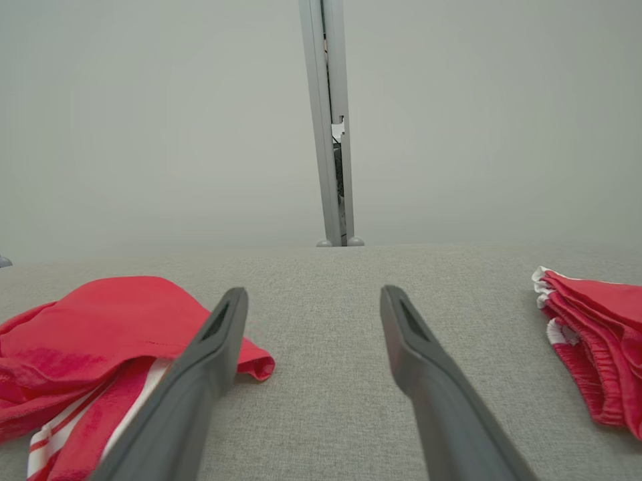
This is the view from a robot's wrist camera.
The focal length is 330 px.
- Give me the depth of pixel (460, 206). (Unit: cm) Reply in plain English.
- The distance between the lens and pixel (460, 206) is 70.6 centimetres.
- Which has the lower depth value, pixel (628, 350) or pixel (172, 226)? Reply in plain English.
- Of the two, pixel (628, 350) and pixel (172, 226), the one nearest the camera is pixel (628, 350).
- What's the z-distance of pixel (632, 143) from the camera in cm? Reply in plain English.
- Pixel (632, 143) is at a depth of 61.0 centimetres.
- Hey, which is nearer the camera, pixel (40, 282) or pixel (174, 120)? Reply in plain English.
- The nearer to the camera, of pixel (40, 282) and pixel (174, 120), is pixel (40, 282).
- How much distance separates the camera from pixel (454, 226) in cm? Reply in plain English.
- The camera sees pixel (454, 226) at a depth of 72.9 centimetres.
